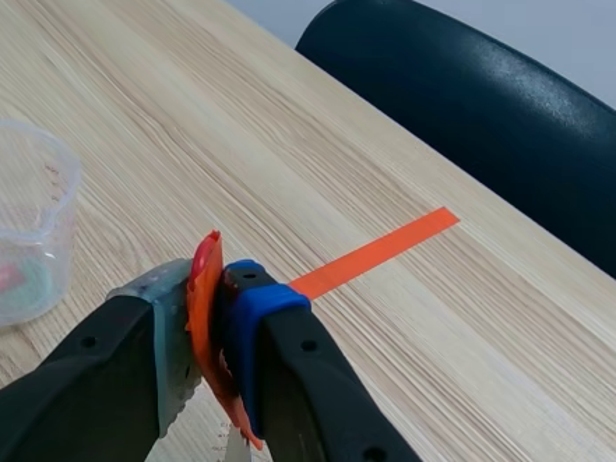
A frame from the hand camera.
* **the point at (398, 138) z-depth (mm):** 539
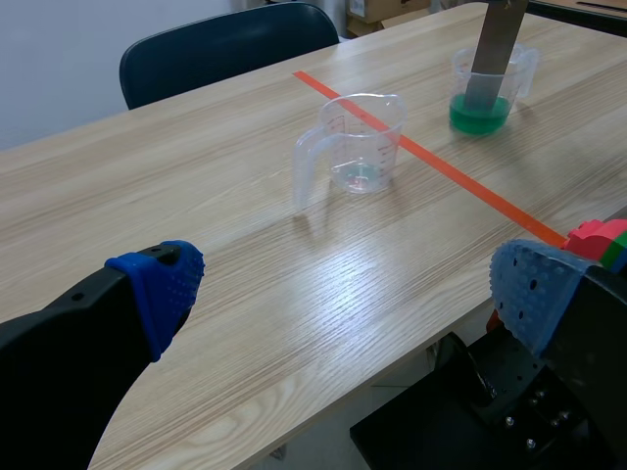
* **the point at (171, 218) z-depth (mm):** 444
